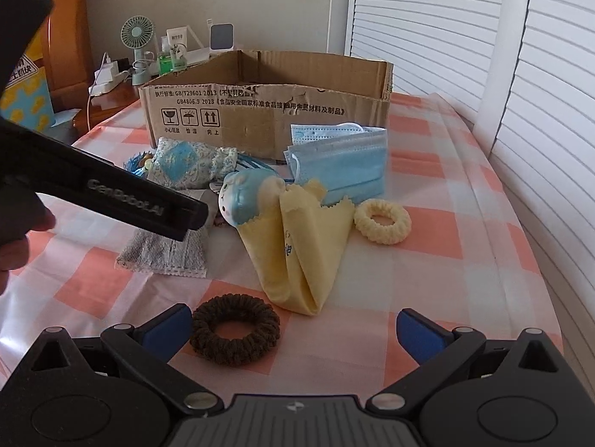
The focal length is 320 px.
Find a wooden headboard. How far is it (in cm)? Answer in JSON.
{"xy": [70, 33], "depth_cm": 59.6}
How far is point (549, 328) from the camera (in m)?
0.16
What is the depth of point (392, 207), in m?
0.24
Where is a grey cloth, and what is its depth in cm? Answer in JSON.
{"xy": [148, 251], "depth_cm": 20.1}
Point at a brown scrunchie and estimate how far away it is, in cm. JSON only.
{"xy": [221, 309], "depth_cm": 16.7}
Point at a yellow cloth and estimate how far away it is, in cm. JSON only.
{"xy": [295, 243], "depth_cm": 18.0}
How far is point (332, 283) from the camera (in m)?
0.18
